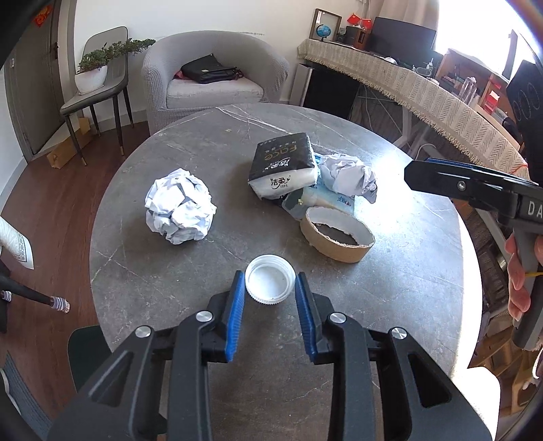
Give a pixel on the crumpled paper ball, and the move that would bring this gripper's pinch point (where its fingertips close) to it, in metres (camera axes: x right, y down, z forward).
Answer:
(180, 210), offset (-0.055, -0.043, -0.010)

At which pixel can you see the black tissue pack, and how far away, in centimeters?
[283, 166], 15.3 centimeters

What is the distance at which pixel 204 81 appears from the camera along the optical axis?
856 millimetres

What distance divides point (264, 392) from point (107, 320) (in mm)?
109

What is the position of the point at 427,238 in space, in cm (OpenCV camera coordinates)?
(18.2, 1.6, 19.0)

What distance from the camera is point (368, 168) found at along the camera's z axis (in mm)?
151

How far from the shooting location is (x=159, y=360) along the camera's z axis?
0.198 feet

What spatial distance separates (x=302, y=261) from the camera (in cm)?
15.1

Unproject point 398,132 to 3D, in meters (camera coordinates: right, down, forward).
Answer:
(0.884, -0.635, 1.126)

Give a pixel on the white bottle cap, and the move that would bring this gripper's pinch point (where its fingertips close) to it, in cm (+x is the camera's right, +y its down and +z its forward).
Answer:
(270, 278), offset (0.1, 0.0, 0.0)

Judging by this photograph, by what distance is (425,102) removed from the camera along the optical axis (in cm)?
56.2

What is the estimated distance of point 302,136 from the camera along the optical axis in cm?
18.4

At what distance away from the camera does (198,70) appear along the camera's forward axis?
0.86 m

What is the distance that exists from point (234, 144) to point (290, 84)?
1.58 m

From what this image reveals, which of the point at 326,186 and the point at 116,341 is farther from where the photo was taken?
the point at 326,186

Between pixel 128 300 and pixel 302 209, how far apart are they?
0.15 m

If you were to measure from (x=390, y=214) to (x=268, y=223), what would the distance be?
0.451ft

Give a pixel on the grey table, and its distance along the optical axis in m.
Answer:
[210,136], 0.238 m

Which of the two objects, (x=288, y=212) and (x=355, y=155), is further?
(x=355, y=155)

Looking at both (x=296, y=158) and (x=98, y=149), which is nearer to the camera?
(x=296, y=158)

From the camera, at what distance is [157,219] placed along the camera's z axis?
11.8cm

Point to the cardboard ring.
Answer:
[338,234]
